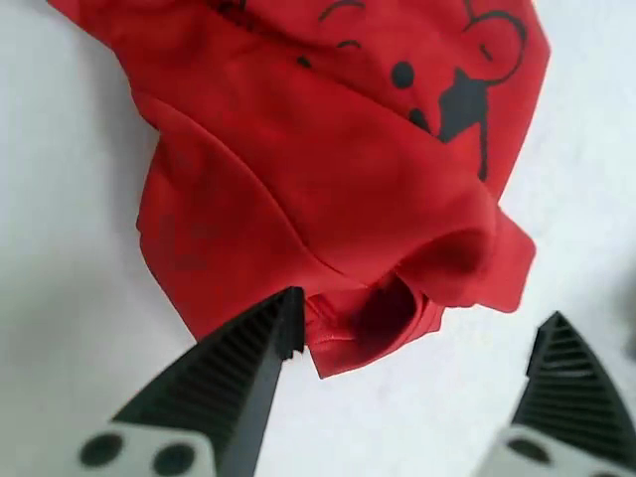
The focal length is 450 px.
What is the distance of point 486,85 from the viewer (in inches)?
7.46

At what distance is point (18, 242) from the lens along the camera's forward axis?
0.185 meters

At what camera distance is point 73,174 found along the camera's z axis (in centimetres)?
18.8

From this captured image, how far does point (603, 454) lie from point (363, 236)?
89mm

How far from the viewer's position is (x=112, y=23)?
0.178 meters

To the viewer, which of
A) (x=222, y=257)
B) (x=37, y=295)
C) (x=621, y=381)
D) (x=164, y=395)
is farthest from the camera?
(x=621, y=381)

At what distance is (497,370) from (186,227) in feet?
0.507

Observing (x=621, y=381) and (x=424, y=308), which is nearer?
(x=424, y=308)

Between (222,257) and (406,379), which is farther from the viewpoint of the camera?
(406,379)

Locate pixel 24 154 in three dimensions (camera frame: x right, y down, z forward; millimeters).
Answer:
(-125, -35, 186)

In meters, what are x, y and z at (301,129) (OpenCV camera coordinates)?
(-0.009, -0.039, 0.160)

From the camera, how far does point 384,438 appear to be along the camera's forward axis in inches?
8.03

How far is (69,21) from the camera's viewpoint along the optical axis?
0.619 ft

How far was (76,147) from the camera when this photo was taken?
0.189 metres

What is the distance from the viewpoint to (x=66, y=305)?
0.187 metres

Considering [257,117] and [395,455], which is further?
[395,455]

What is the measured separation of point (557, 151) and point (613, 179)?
3.2 cm

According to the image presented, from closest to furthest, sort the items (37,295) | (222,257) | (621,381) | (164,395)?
(164,395), (222,257), (37,295), (621,381)

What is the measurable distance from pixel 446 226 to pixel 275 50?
0.318ft

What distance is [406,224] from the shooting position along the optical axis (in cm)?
14.5

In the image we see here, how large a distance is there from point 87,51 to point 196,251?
104 mm

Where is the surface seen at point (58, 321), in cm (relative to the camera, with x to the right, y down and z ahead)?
(-11.2, 3.4, 18.7)

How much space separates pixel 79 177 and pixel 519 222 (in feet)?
0.647
